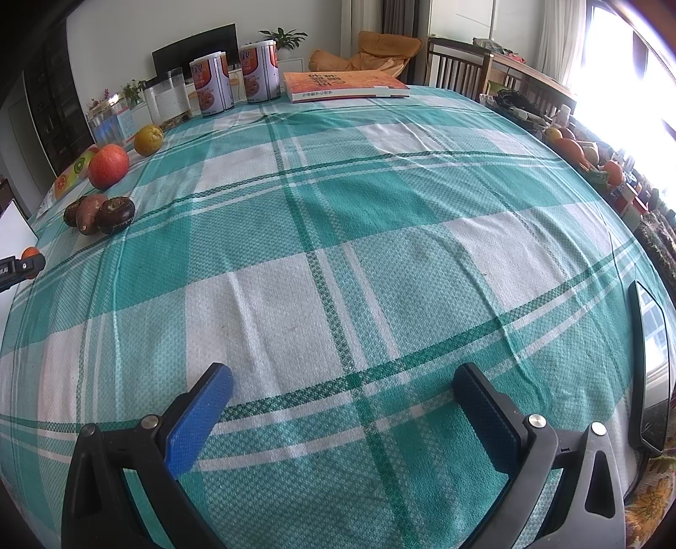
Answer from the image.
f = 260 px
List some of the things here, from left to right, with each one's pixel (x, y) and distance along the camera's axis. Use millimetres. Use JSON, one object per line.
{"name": "yellow lemon", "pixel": [148, 140], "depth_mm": 244}
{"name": "orange book", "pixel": [300, 87], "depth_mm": 322}

